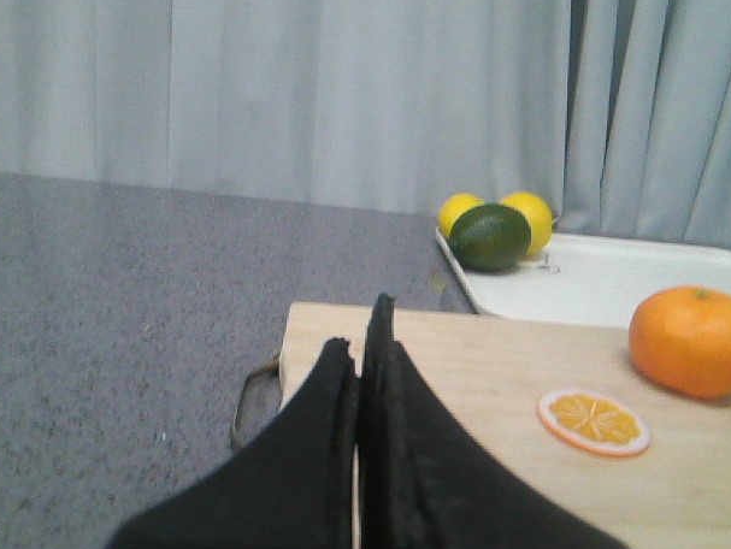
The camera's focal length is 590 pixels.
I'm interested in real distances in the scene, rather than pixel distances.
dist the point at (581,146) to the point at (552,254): 18.7 cm
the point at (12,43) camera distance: 69.1 cm
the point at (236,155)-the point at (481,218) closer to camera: The point at (481,218)
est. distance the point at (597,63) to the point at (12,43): 70.5 cm
